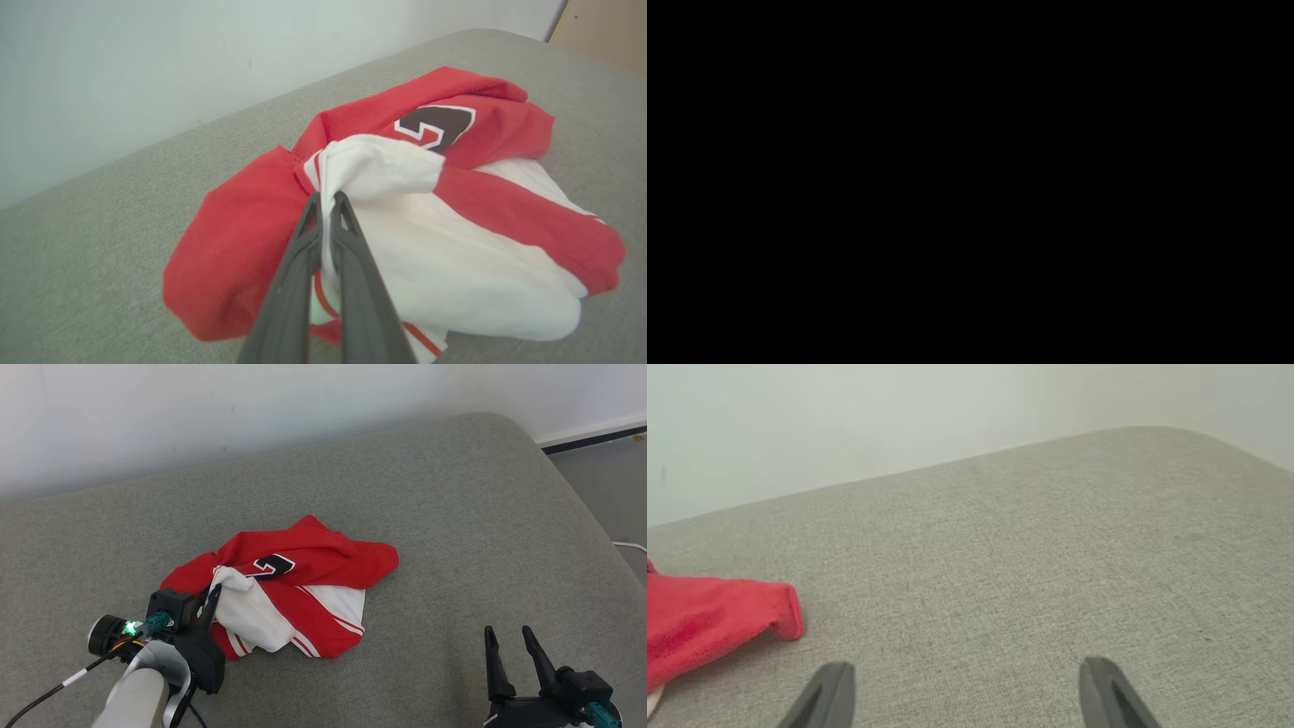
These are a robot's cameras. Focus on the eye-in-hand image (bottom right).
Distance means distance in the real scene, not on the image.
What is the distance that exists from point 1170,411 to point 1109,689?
652mm

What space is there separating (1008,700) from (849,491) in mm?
273

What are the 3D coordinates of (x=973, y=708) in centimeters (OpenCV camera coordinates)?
(0.1, 6.3, 21.4)

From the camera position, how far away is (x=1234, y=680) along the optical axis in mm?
213

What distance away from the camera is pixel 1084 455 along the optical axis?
46.3cm

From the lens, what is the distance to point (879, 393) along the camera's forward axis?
0.619 m

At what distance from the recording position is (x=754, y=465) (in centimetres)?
61.6

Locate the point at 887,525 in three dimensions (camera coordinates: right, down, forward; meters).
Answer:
(-0.052, -0.012, 0.368)

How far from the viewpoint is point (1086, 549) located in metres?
0.310

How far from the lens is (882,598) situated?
0.286 meters

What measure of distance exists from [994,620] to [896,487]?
0.689ft

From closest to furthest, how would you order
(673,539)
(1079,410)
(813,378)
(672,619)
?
(672,619) < (673,539) < (813,378) < (1079,410)

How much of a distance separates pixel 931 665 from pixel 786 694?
62 millimetres

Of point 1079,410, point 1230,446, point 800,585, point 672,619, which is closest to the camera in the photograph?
point 672,619

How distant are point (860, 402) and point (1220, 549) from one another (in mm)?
427

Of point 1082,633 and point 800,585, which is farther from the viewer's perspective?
point 800,585

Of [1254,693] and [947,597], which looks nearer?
[1254,693]

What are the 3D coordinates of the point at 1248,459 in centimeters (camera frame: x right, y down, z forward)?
(20.4, -6.3, 42.5)

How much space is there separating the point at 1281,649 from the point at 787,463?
1.724 ft

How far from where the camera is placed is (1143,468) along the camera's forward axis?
16.43 inches

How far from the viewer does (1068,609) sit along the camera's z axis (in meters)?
0.263

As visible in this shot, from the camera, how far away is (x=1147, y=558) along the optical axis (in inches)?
11.64

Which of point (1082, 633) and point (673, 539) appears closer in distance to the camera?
point (1082, 633)
